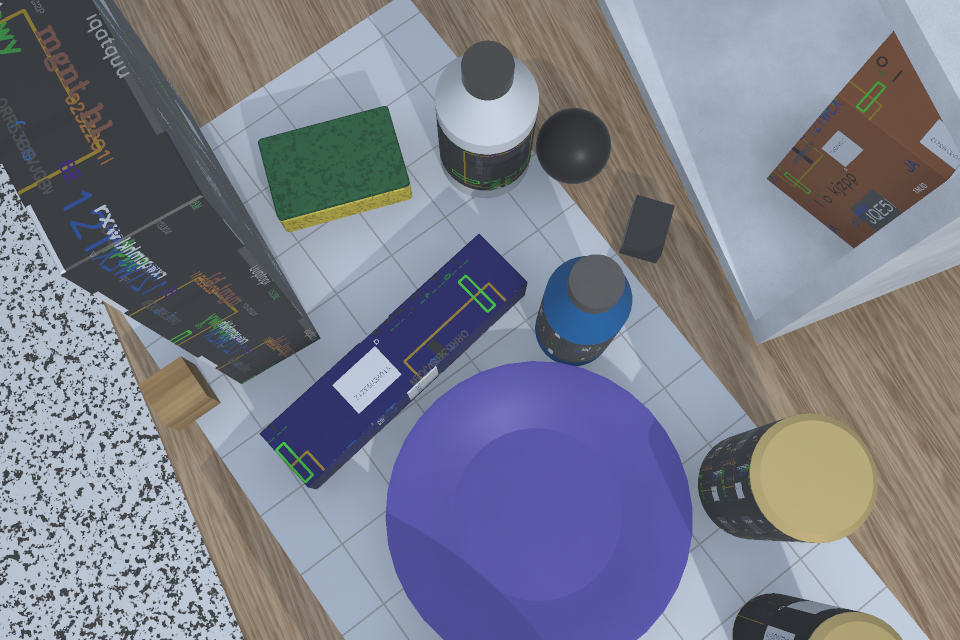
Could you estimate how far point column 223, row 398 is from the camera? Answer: 0.601 m
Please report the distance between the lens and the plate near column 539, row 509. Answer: 0.582 m
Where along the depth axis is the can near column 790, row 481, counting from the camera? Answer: 0.471 m
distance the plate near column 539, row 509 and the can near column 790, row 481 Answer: 0.169 m
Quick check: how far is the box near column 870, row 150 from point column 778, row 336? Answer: 0.144 m
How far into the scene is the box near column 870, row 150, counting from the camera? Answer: 0.516 m
